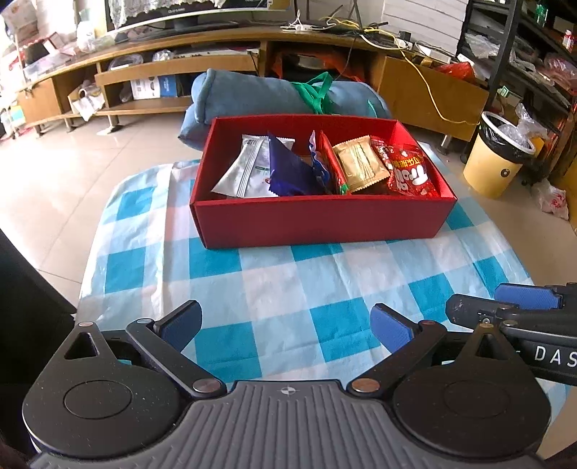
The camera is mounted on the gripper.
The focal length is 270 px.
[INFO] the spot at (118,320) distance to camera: 23.4 centimetres
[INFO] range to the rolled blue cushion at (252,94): 37.8 centimetres
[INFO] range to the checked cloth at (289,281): 27.1 centimetres
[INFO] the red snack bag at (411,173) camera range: 28.8 centimetres
